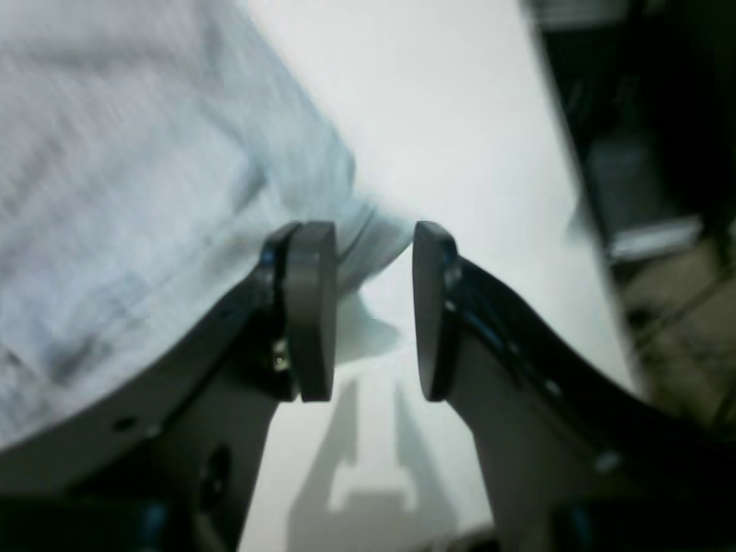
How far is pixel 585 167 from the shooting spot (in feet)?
1.074

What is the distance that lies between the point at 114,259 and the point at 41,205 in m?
0.055

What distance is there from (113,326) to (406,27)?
29.5 centimetres

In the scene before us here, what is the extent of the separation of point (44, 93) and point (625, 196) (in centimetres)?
42.1

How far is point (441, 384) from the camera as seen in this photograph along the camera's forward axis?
0.099 m

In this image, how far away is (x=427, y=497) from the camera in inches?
10.51

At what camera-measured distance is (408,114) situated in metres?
0.312

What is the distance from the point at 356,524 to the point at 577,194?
28.4cm

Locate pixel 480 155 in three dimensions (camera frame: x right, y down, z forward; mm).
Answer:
(86, -92, 315)

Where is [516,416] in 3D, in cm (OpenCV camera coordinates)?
(2.4, 2.3, 6.8)

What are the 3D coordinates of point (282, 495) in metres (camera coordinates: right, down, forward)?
(-0.051, 0.132, 0.255)

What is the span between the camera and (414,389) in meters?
0.278

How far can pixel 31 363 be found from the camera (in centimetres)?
24.9

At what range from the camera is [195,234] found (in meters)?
0.276

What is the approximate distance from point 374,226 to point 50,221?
199 mm

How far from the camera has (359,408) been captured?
0.889ft

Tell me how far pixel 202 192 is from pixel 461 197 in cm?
17.9

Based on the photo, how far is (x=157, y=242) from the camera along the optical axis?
0.271 meters
